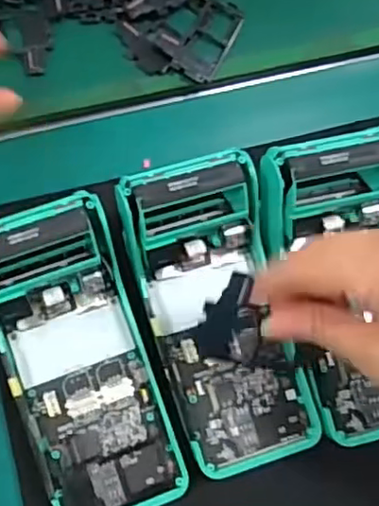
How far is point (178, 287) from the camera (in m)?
0.333
